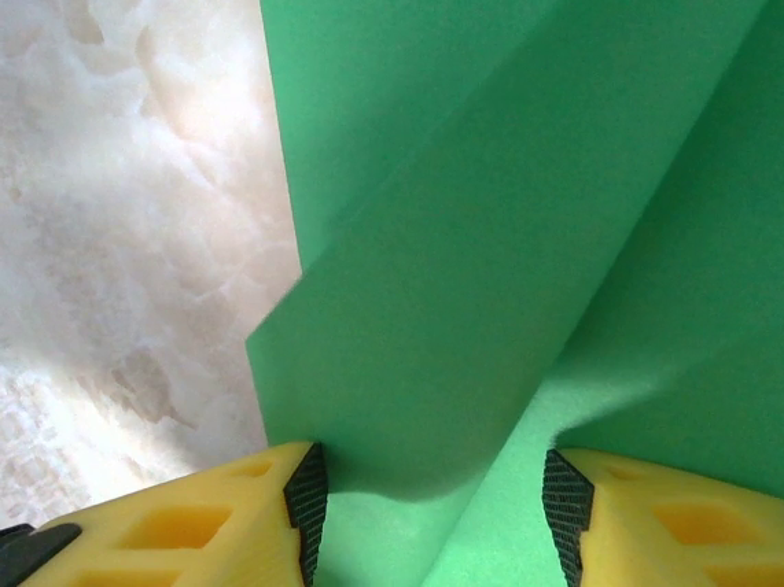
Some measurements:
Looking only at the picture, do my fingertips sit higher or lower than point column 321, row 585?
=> higher
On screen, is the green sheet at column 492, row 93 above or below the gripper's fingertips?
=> above
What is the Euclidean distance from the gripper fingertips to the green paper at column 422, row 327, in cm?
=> roughly 2.7 cm
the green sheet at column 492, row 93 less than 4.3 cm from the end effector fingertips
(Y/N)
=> N
